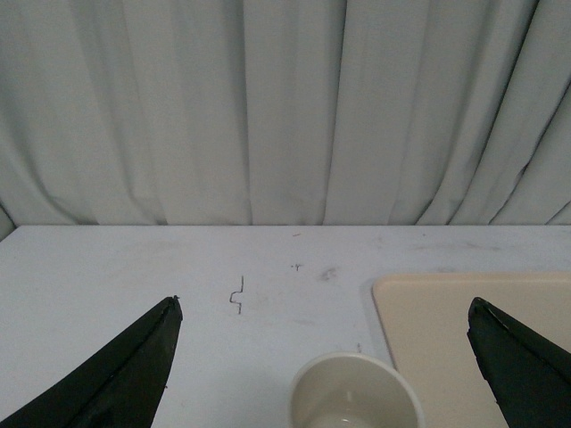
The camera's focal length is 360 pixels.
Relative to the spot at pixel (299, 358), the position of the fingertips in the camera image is higher.
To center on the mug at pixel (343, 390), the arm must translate right.
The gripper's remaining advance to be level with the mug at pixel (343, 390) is 112 millimetres.
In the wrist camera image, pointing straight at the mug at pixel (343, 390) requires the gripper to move down.
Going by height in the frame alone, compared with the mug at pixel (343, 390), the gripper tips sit higher.
